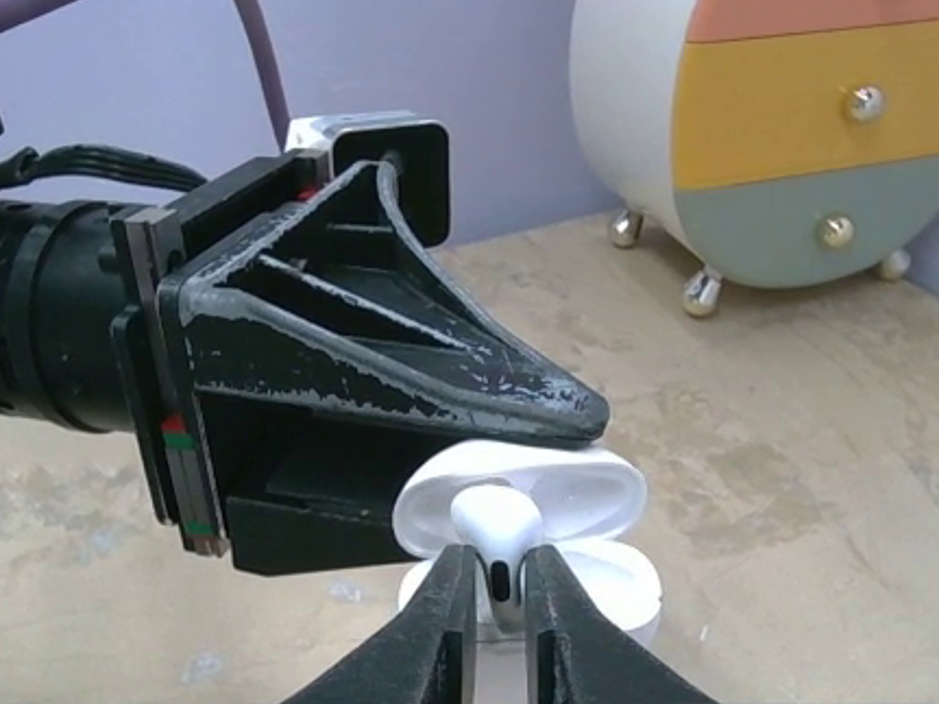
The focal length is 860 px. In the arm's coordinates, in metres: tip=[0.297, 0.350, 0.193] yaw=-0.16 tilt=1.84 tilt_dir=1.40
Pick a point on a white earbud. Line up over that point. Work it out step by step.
White earbud: at (500, 524)
Where the gripper would land: (500, 562)
Gap right in the picture ≈ 0.001 m
Gap up in the picture ≈ 0.001 m
Picture right, in the arm's axes = (cos(yaw), sin(yaw)) = (cos(-0.16), sin(-0.16)) = (0.987, -0.159)
Picture up, in the arm's axes = (-sin(yaw), cos(yaw)) = (0.159, 0.987)
Move = gap right × picture right + gap up × picture up = 0.001 × (0.987, -0.159) + 0.001 × (0.159, 0.987) = (0.001, 0.001) m
Goal = tip + move = (0.297, 0.350) + (0.001, 0.001) = (0.298, 0.351) m
Length of the move = √(0.001² + 0.001²) = 0.001 m
Lined up before the move (within 0.02 m)? 0.001 < 0.02, so yes
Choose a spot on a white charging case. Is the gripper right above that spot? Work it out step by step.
White charging case: at (587, 491)
Where the gripper would land: (500, 562)
Gap right in the picture ≈ 0.017 m
Gap up in the picture ≈ 0.016 m
Picture right, in the arm's axes = (cos(yaw), sin(yaw)) = (cos(-0.16), sin(-0.16)) = (0.987, -0.159)
Picture up, in the arm's axes = (-sin(yaw), cos(yaw)) = (0.159, 0.987)
Move = gap right × picture right + gap up × picture up = 0.017 × (0.987, -0.159) + 0.016 × (0.159, 0.987) = (0.019, 0.013) m
Goal = tip + move = (0.297, 0.350) + (0.019, 0.013) = (0.316, 0.363) m
Length of the move = √(0.019² + 0.013²) = 0.023 m
Lined up (within 0.02 m)? 0.023 ≥ 0.02, so no
